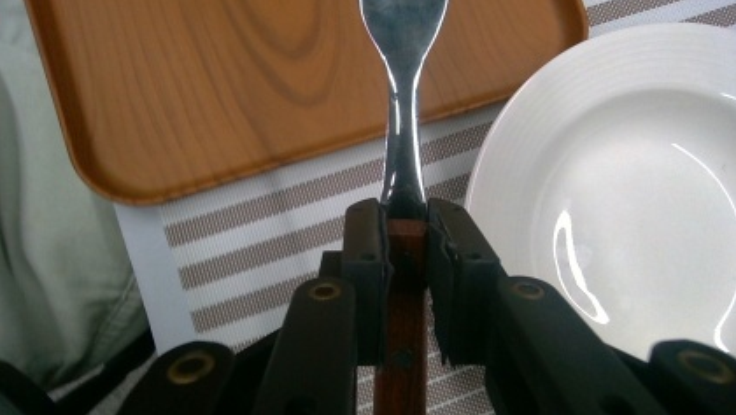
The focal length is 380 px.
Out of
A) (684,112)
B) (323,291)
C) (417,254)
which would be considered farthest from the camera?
(684,112)

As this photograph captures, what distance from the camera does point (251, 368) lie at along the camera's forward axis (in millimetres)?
63

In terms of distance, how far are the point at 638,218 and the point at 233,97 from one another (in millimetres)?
221

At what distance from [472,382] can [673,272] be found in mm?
121

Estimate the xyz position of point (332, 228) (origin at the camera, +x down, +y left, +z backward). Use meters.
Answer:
(0.011, 0.018, -0.198)

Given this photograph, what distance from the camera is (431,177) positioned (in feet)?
0.67

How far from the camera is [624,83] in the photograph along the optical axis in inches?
7.08

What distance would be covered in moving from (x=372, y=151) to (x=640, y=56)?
0.14 m

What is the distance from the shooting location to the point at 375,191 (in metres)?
0.20

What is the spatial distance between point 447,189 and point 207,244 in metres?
0.13

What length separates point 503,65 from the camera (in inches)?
8.04

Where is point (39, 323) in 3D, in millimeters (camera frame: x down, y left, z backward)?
(82, 234, -270)

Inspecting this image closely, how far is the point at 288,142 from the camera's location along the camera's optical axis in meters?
0.20

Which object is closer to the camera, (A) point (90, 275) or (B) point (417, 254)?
(B) point (417, 254)

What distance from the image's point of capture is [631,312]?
198 millimetres

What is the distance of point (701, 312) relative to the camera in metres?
0.20

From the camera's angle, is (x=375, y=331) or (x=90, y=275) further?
(x=90, y=275)

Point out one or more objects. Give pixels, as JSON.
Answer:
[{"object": "steel fork", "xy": [402, 102]}]
